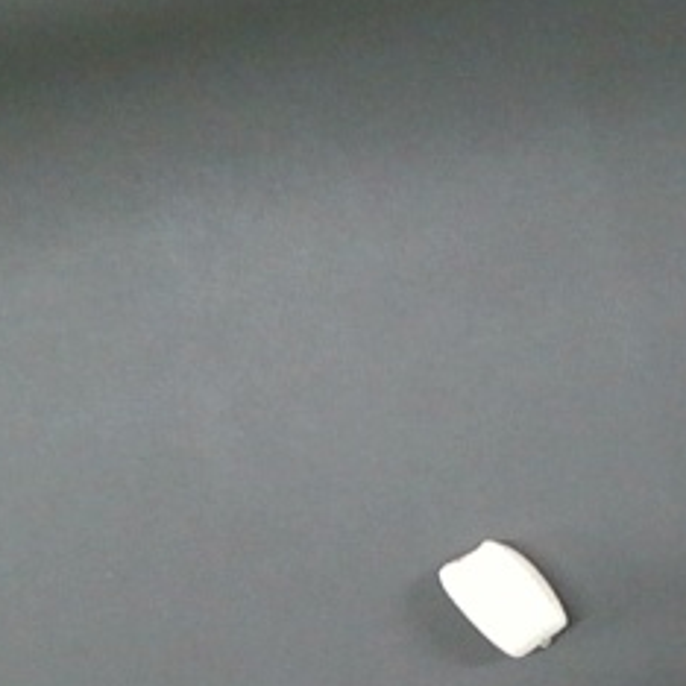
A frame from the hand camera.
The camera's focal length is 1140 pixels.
In the real world, how wide is the bun in inches?
Answer:
about 1.6 in
Okay, and how long is the bun in inches?
Answer:
about 2.3 in
Tell me the distance from the viewpoint to the bun. Use inches.
Answer:
about 21.6 in
